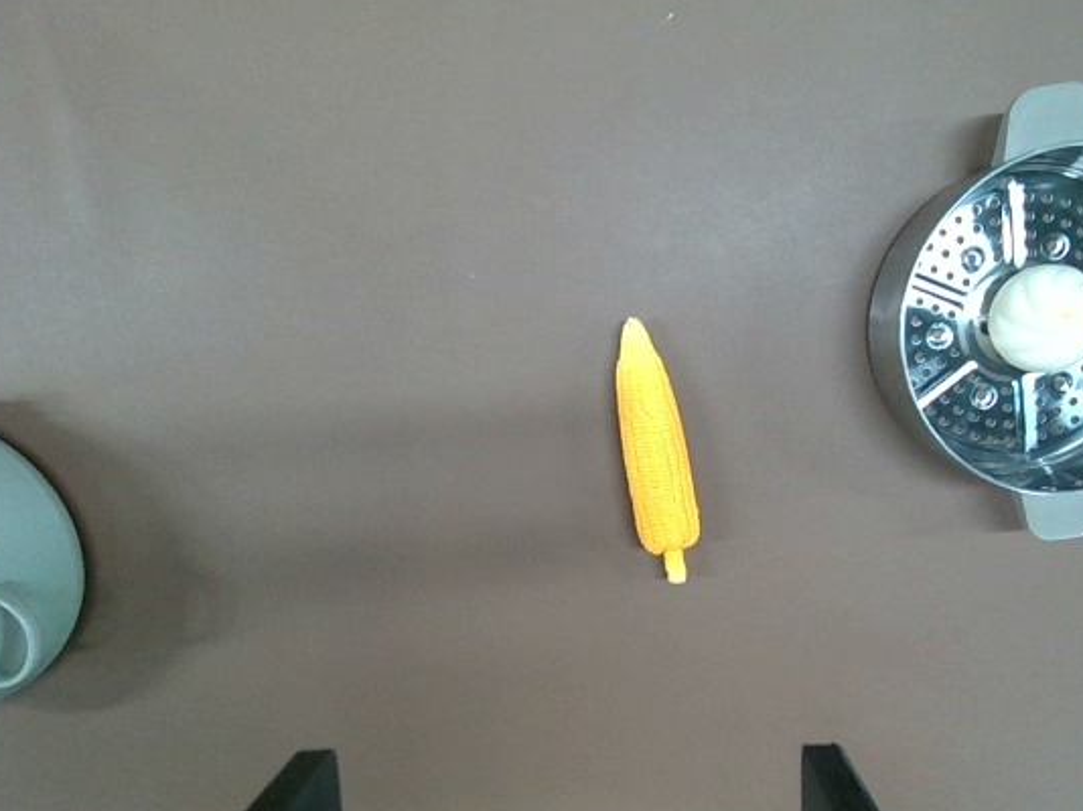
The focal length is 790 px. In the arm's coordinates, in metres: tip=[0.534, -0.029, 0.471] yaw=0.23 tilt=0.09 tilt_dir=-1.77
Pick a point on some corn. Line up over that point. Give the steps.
Corn: at (660, 459)
Going straight down, the gripper lands at: (627, 436)
Offset right in the image ~ 0.024 m
Offset up in the image ~ -0.017 m
Image right, in the arm's axes = (cos(yaw), sin(yaw)) = (cos(0.23), sin(0.23)) = (0.974, 0.228)
Image up, in the arm's axes = (-sin(yaw), cos(yaw)) = (-0.228, 0.974)
Move = offset right * image right + offset up * image up = 0.024 * (0.974, 0.228) + (-0.017) * (-0.228, 0.974) = (0.027, -0.011) m
New position = tip + move = (0.534, -0.029) + (0.027, -0.011) = (0.561, -0.040) m
Length of the move = sqrt(0.027**2 + (-0.011)**2) = 0.029 m
Lined up already (within 0.02 m)? 0.029 >= 0.02, so no
